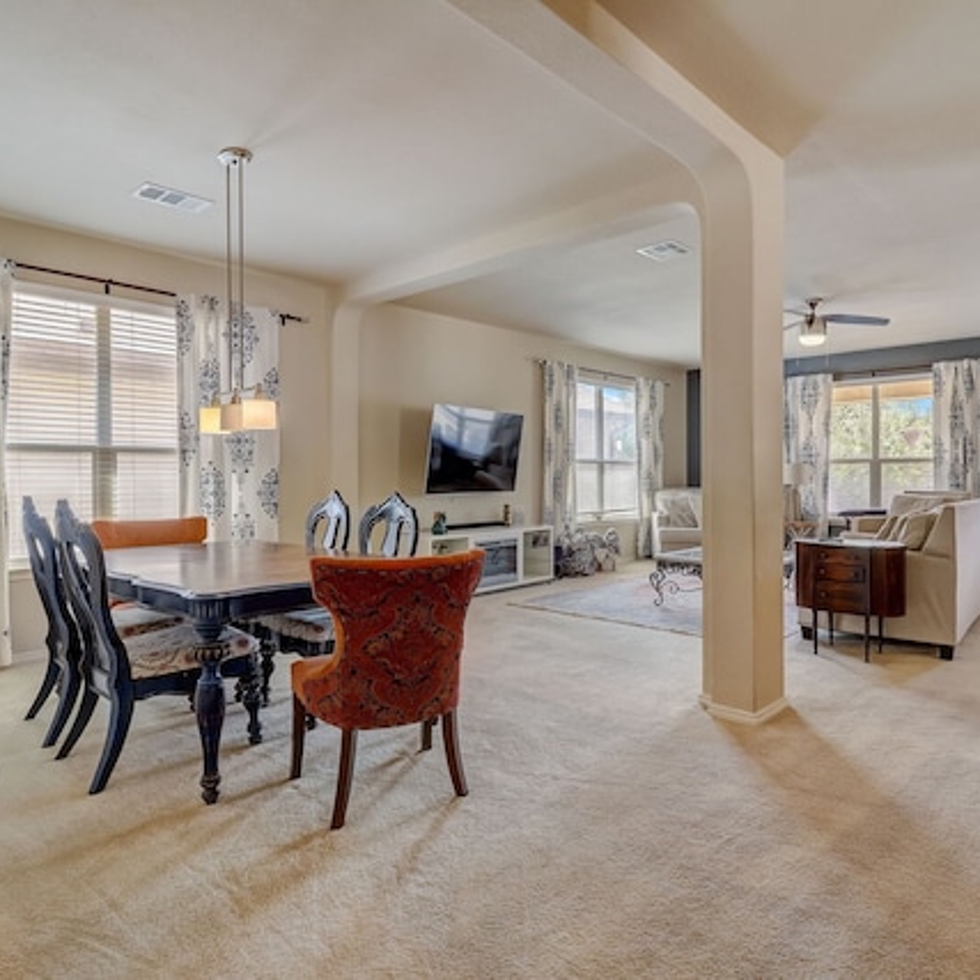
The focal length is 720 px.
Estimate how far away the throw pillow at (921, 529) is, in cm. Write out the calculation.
Opposite edges: (937, 507), (915, 551)
Real span ~ 29.9 cm
Span in pixels = sqrt((937 - 915)**2 + (551 - 507)**2) = 49 px
Distance from the camera = focal length * real span / span in pixels = 720 * 29.9 / 49 = 439.3 cm
